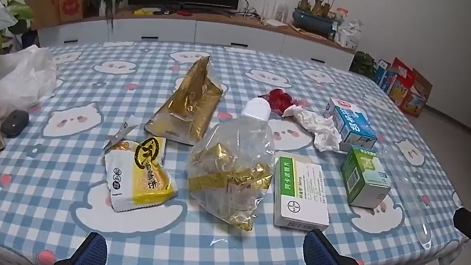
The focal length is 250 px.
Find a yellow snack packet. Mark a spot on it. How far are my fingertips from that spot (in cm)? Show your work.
Where the fingertips would meet: pixel (203, 232), depth ≈ 13.1 cm
Yellow snack packet: pixel (140, 175), depth ≈ 27.5 cm
Ahead = object depth − fingertip depth = 27.5 − 13.1 = 14.4 cm
Right of the fingertips ≈ -7.2 cm
Down from the fingertips ≈ -2.6 cm
Total distance = √(ahead² + right² + down²) = √(14.4² + (-7.2)² + (-2.6)²) = 16.3 cm
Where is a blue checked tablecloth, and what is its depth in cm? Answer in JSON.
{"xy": [166, 257], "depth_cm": 22.6}
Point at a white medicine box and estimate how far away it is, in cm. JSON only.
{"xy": [301, 191], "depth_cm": 27.0}
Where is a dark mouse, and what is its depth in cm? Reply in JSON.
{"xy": [14, 122], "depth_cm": 30.7}
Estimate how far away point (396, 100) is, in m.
1.657
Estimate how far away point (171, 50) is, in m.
0.573
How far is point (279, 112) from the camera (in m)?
0.421
